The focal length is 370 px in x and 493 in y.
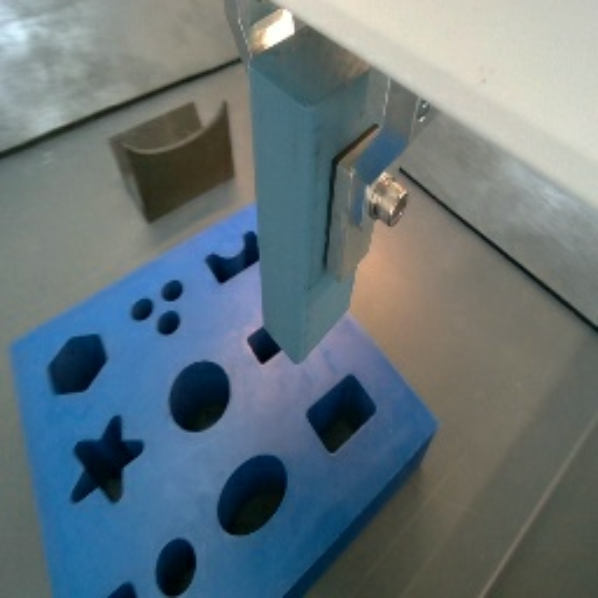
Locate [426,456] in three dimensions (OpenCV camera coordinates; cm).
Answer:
(10.5, 9.1, 28.4)

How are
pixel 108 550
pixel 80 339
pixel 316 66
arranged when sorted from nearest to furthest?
pixel 316 66, pixel 108 550, pixel 80 339

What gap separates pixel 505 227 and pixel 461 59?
38.9cm

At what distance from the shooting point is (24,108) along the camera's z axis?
1.669 feet

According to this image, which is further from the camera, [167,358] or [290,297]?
[167,358]

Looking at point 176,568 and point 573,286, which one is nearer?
point 176,568

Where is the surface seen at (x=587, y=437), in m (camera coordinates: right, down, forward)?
(0.235, 0.082, 0.289)

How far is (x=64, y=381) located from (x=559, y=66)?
0.324 meters

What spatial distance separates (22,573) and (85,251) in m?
0.246

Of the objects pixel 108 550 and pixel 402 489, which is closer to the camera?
pixel 108 550

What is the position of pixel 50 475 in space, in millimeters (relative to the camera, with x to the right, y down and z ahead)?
(-153, 82, 228)

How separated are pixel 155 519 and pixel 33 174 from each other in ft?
1.435

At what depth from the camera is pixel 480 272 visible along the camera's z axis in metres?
0.384

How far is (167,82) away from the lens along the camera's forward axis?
0.595m

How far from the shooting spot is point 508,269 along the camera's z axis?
1.260 ft

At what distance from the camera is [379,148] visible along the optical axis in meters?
0.110

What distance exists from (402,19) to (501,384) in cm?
31.2

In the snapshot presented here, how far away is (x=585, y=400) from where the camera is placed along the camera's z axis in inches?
12.03

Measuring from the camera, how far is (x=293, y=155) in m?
0.107

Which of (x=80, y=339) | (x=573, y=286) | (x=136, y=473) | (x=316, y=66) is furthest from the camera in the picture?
(x=573, y=286)

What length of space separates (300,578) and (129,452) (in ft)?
0.425

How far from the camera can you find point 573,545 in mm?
246

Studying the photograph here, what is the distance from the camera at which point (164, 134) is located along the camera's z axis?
1.591 ft
